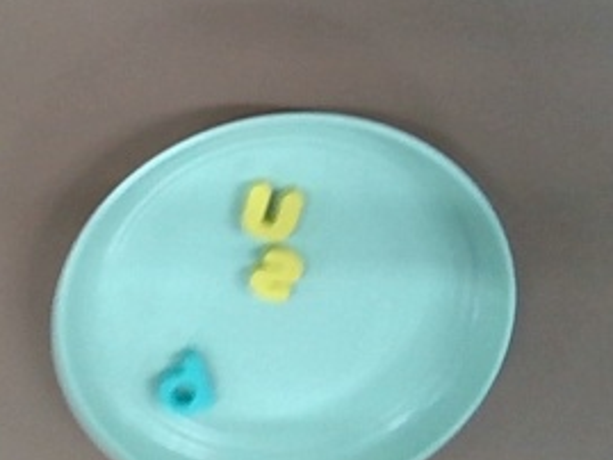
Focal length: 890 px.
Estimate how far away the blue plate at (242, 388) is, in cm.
38.7
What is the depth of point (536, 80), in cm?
36.7
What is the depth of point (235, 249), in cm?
38.8
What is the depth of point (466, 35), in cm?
35.8
